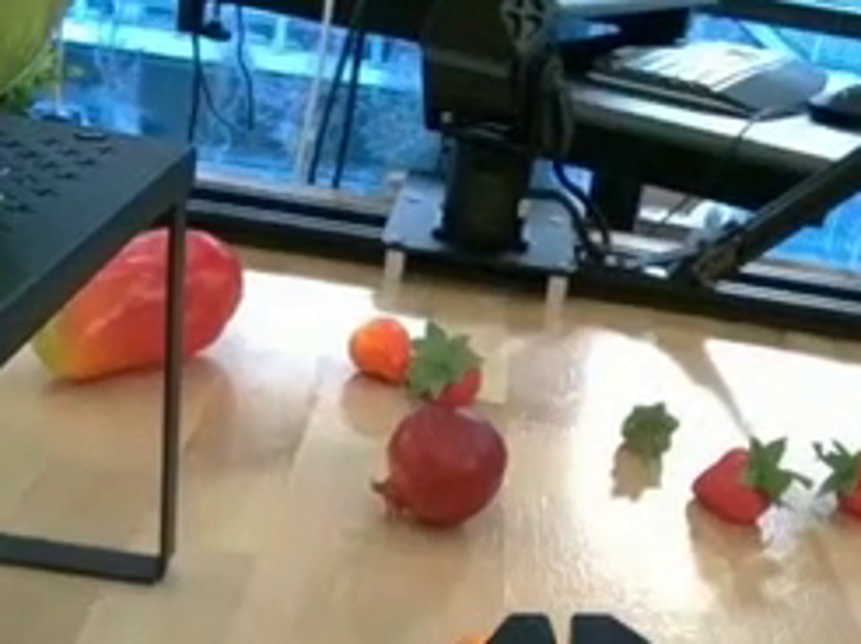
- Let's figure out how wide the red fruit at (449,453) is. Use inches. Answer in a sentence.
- The estimated width of the red fruit at (449,453) is 1.8 inches.
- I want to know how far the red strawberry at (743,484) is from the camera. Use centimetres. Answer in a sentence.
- The red strawberry at (743,484) sits 49.4 centimetres from the camera.
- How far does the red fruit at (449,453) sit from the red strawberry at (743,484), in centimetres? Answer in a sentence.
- The real-world distance between the red strawberry at (743,484) and the red fruit at (449,453) is approximately 13.7 centimetres.
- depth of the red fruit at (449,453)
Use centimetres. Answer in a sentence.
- The red fruit at (449,453) appears at a camera distance of 44.9 centimetres.
